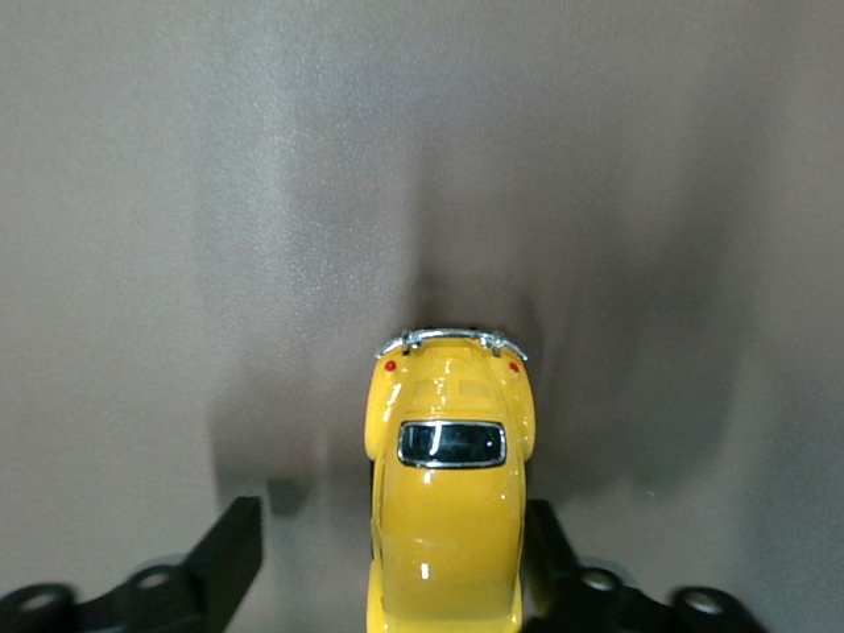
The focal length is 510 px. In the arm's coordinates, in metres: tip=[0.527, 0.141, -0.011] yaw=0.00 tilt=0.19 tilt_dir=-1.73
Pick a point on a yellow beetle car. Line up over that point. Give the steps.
Yellow beetle car: pixel (449, 516)
Spot straight below the gripper: (394, 515)
Gap right in the picture ≈ 0.017 m
Gap up in the picture ≈ 0.032 m
Picture right, in the arm's axes = (cos(yaw), sin(yaw)) = (cos(0.00), sin(0.00)) = (1.000, 0.000)
Picture up, in the arm's axes = (-sin(yaw), cos(yaw)) = (0.000, 1.000)
Move = gap right × picture right + gap up × picture up = 0.017 × (1.000, 0.000) + 0.032 × (0.000, 1.000) = (0.017, 0.032) m
Goal = tip + move = (0.527, 0.141) + (0.017, 0.032) = (0.544, 0.173) m
Length of the move = √(0.017² + 0.032²) = 0.036 m
Lined up before moving (within 0.02 m)? 0.036 ≥ 0.02, so no
